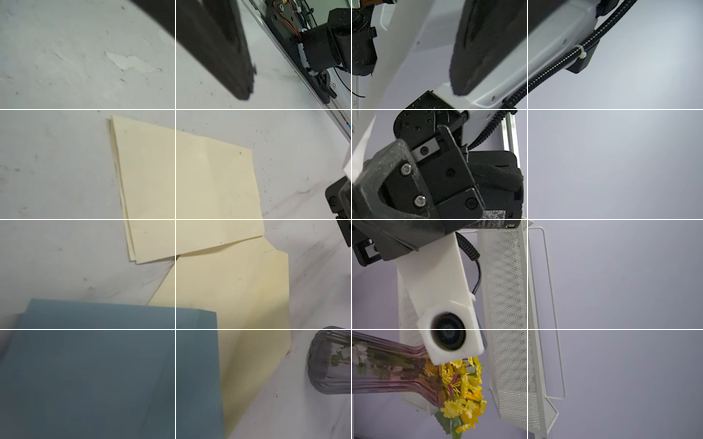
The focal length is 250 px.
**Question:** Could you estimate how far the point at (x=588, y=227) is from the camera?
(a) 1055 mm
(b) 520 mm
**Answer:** (b)

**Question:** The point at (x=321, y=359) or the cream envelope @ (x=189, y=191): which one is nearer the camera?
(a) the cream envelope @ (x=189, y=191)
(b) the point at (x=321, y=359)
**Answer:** (a)

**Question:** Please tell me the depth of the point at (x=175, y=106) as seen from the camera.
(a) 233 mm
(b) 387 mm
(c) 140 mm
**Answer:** (a)

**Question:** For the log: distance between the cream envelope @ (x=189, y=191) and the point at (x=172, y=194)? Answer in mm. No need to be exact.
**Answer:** 16 mm

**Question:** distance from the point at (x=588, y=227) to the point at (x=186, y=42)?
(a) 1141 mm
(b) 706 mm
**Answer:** (b)

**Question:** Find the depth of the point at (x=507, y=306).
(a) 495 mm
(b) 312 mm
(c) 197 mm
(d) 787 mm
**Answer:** (a)

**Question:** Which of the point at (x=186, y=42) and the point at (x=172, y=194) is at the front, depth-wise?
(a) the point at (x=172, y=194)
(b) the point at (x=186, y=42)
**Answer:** (b)

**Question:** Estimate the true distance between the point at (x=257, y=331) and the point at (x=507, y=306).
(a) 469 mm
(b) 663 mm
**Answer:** (a)

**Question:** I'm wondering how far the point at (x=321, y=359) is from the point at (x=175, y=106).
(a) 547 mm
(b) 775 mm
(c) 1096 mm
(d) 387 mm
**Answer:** (d)

